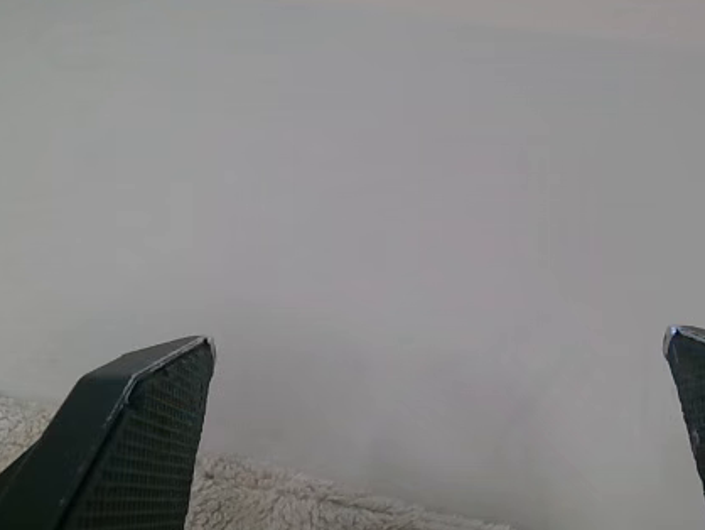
Pixel <78, 480> closer than pixel <182, 497>? Reply YES or NO.

YES

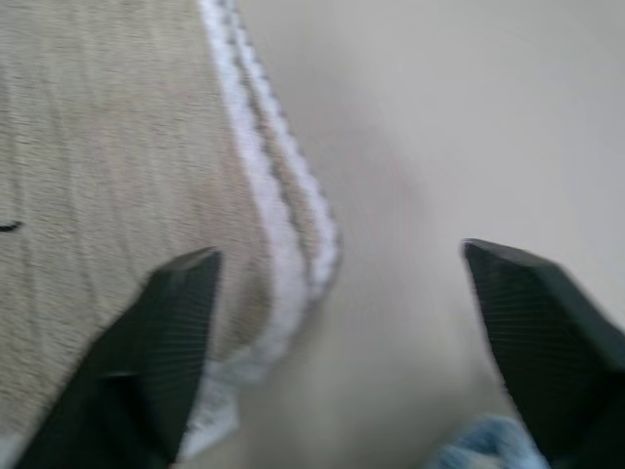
Pixel <526, 265> closer than pixel <65, 86>? Reply YES or NO.

YES

